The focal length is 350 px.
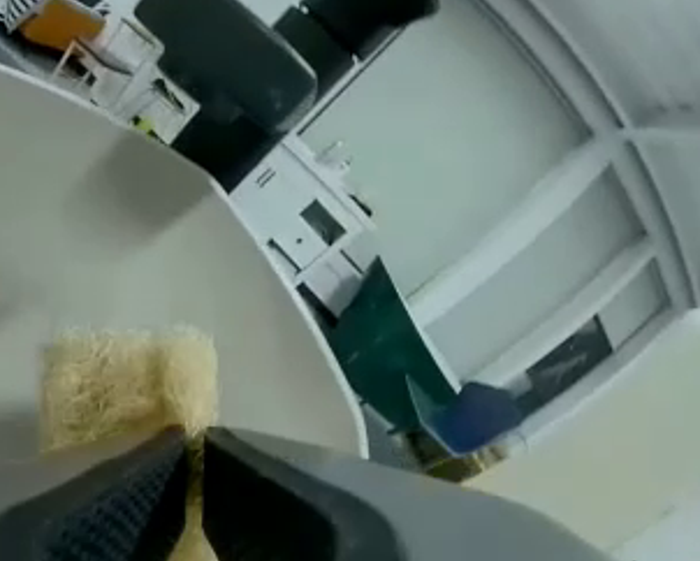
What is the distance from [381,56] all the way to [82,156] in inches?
113.94

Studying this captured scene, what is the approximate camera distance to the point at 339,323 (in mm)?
2635

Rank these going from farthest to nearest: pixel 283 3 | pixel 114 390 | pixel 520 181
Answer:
1. pixel 520 181
2. pixel 283 3
3. pixel 114 390

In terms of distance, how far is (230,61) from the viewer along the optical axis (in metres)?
0.10

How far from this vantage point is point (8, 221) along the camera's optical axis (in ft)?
0.34

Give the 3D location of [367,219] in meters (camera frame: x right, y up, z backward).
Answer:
(0.115, 0.374, -2.223)

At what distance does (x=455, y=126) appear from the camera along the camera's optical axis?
8.876 ft

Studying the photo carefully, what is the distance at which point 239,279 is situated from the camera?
0.470 ft

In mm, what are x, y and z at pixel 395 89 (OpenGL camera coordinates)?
(418, 1414, -2571)

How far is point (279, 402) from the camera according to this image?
14.3cm

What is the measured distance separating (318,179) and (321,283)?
96.1cm

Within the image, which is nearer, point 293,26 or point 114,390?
point 114,390

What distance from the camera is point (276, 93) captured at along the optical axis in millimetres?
113

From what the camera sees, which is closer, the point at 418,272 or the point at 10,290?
the point at 10,290

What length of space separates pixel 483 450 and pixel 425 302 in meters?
1.17

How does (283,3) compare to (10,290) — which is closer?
(10,290)

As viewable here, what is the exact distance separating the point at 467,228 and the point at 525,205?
495 millimetres

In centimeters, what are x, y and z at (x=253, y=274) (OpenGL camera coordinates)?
(-3.9, 0.2, -14.3)

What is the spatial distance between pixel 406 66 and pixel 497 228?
55.85 inches

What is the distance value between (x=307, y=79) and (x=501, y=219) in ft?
10.33

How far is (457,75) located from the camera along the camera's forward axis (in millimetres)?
2585

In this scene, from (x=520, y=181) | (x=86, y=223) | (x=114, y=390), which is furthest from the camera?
(x=520, y=181)

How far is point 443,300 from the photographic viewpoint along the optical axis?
2.98 metres
